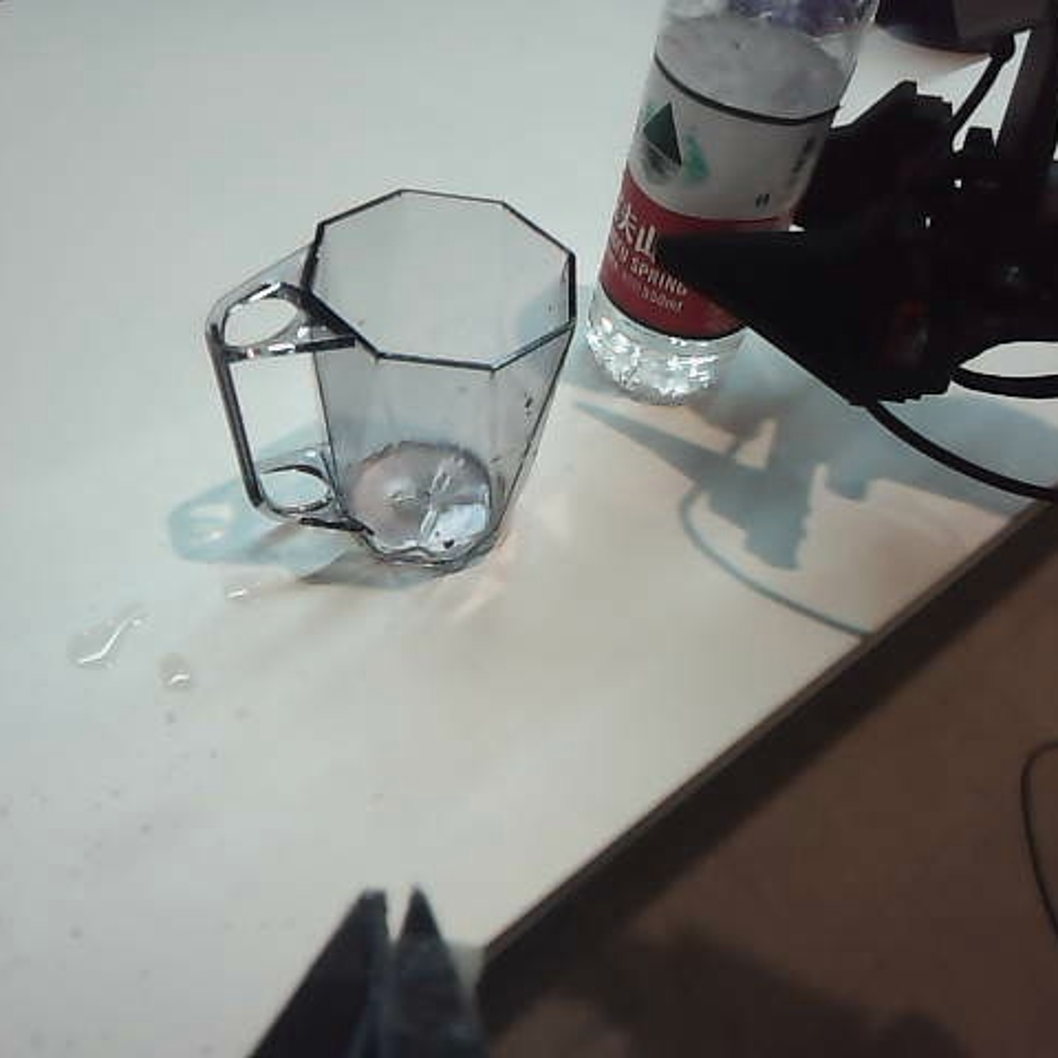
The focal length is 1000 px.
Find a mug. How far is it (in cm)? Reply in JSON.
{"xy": [417, 364], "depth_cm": 26.2}
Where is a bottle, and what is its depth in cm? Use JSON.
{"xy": [713, 177], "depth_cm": 32.6}
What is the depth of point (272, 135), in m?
0.499
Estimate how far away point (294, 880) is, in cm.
27.9
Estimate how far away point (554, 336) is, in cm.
27.2
